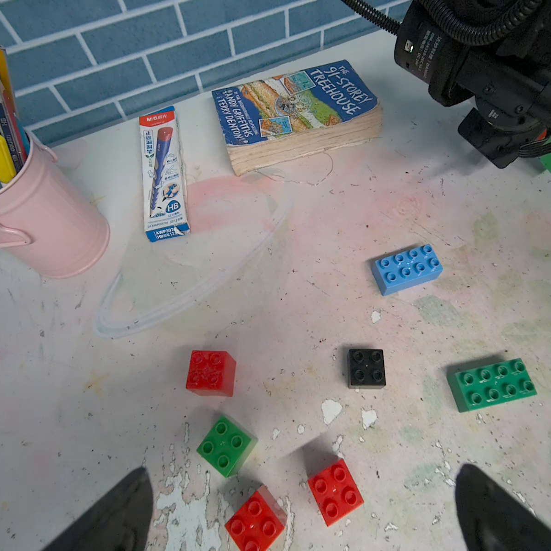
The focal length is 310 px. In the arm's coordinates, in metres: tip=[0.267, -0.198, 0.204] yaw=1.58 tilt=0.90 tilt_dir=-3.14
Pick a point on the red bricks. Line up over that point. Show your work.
Red bricks: pixel (335, 491)
Where the gripper would land: (302, 456)
Error right in the image ≈ 0.025 m
Error up in the image ≈ -0.021 m
Image right, in the arm's axes = (cos(yaw), sin(yaw)) = (cos(1.58), sin(1.58)) = (-0.009, 1.000)
Image up, in the arm's axes = (-sin(yaw), cos(yaw)) = (-1.000, -0.009)
Move = error right × image right + error up × image up = 0.025 × (-0.009, 1.000) + (-0.021) × (-1.000, -0.009) = (0.021, 0.025) m
Goal = tip + move = (0.267, -0.198) + (0.021, 0.025) = (0.288, -0.173) m
Distance to move = √(0.021² + 0.025²) = 0.033 m
Lined up already (within 0.02 m)? 0.033 ≥ 0.02, so no
